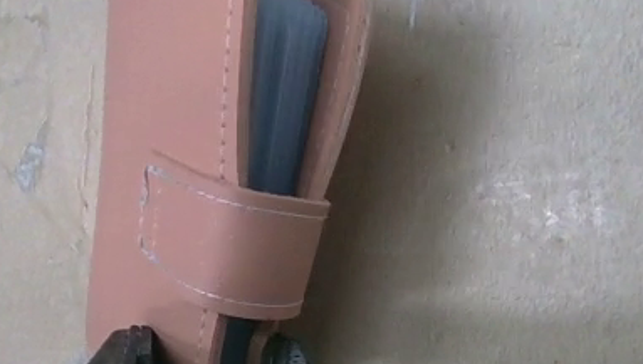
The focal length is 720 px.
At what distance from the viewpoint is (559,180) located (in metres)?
0.134

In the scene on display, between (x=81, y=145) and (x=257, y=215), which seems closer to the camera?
(x=257, y=215)

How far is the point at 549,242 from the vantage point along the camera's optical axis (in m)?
0.136

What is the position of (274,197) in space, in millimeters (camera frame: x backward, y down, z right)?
(-117, 3, -8)

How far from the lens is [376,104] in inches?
6.12

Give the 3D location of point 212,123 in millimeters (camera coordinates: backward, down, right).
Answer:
(-120, -10, -18)

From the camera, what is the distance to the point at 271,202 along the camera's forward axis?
11.7 centimetres

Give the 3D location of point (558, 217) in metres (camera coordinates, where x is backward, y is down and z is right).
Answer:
(-0.135, 0.007, 0.042)

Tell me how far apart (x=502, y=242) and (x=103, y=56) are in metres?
0.126

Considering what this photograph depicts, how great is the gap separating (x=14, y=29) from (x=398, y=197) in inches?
5.87

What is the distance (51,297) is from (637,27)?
0.593 feet

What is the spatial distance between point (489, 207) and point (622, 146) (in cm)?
2.6

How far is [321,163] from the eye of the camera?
12.7cm

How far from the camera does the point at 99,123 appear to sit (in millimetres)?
207

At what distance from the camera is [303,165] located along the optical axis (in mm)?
129

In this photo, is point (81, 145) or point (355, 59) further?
point (81, 145)

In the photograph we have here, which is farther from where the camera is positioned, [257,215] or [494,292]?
[494,292]

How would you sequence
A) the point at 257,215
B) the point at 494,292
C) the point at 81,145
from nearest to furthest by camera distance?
the point at 257,215 < the point at 494,292 < the point at 81,145

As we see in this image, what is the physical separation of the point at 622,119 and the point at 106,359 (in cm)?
9.7

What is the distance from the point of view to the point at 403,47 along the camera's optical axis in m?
0.151

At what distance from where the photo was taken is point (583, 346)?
13.2 cm

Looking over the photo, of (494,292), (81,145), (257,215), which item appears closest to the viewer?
(257,215)

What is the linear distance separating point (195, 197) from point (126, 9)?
0.046 m
